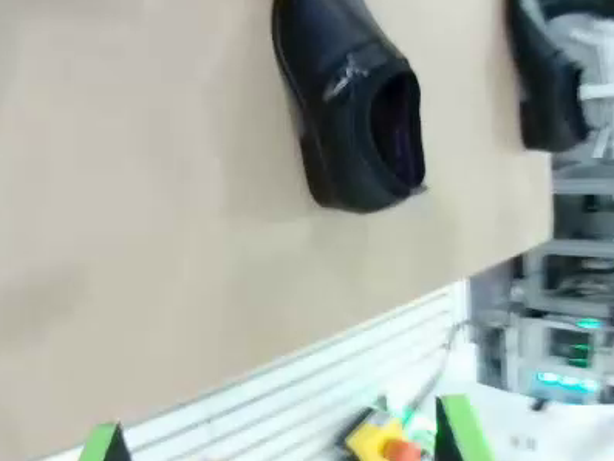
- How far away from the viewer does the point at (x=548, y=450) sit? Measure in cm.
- About 68.0 cm
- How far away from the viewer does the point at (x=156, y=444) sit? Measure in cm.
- About 56.9 cm
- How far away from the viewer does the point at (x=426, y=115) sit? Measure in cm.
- About 63.3 cm
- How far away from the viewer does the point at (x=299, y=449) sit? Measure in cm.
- About 71.2 cm
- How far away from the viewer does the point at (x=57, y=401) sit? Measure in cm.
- About 36.2 cm
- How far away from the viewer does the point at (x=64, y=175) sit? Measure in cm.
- About 36.4 cm
